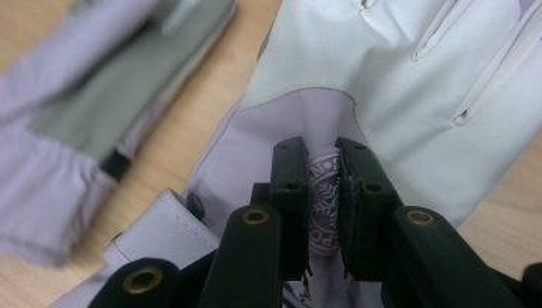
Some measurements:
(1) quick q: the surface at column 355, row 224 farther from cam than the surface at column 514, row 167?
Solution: No
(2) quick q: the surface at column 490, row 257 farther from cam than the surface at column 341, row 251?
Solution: Yes
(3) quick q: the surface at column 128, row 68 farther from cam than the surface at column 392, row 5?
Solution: Yes
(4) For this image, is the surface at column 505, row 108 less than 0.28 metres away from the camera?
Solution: Yes
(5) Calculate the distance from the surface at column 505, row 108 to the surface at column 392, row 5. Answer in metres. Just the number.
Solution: 0.063
